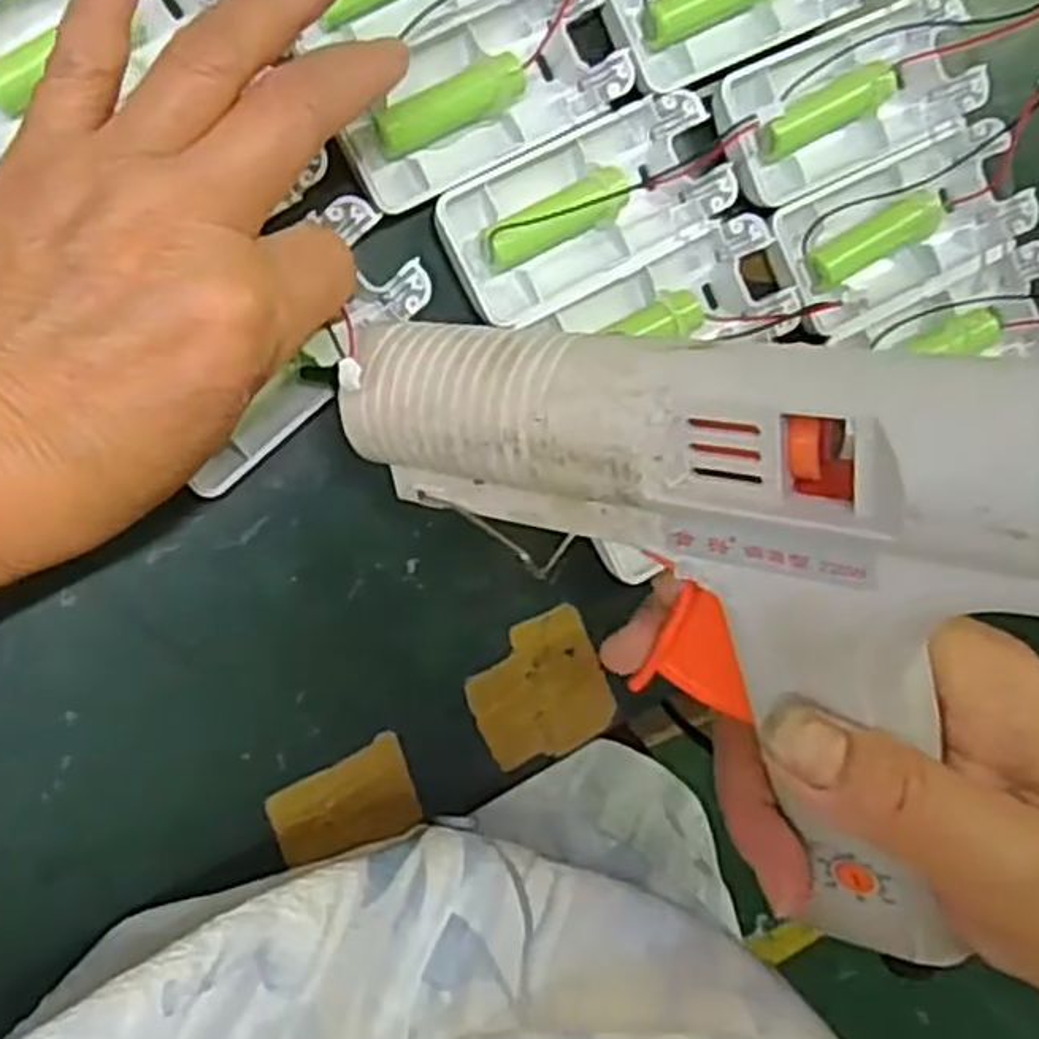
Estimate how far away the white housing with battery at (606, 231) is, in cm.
31.7
